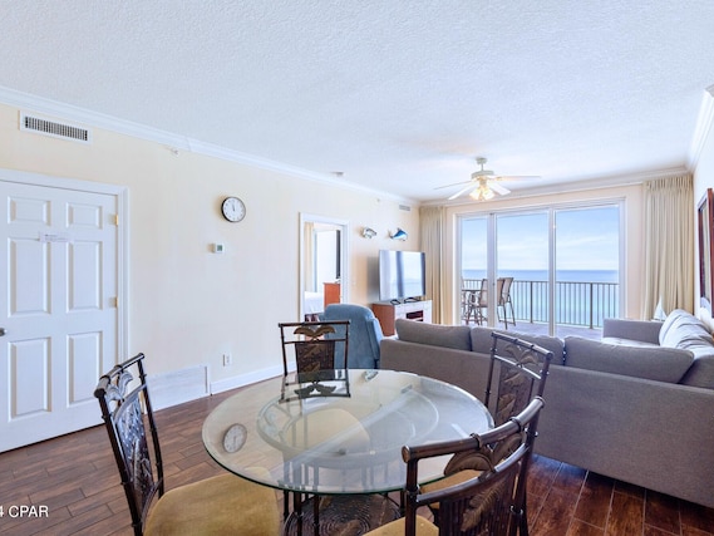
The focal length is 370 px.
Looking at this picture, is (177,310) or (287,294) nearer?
(177,310)

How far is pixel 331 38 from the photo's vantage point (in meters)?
2.00

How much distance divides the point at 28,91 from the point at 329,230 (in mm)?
5284

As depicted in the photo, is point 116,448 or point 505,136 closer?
point 116,448

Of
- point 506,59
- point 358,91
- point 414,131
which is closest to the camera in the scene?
point 506,59

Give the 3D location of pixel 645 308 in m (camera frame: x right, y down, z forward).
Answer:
(3.71, 0.52, 4.70)

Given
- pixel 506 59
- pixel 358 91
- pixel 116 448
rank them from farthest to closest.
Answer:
pixel 358 91 → pixel 506 59 → pixel 116 448

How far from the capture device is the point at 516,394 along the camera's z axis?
179 centimetres

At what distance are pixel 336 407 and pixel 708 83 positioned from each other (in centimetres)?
317

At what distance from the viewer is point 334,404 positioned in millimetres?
1938

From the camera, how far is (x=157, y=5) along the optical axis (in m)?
1.76

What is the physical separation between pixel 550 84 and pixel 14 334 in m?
4.16

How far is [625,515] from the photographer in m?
1.96

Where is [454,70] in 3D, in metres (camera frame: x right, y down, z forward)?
(0.62, -1.24, 2.32)

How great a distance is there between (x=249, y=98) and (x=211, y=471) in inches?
102

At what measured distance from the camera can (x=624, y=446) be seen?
2.11 metres

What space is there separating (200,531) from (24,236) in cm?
264

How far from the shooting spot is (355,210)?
5.61m

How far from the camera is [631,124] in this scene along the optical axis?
3.19 meters

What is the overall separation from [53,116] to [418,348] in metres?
3.36

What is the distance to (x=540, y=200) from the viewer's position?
224 inches

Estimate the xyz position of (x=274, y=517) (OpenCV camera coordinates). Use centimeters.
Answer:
(-30, 92, 136)
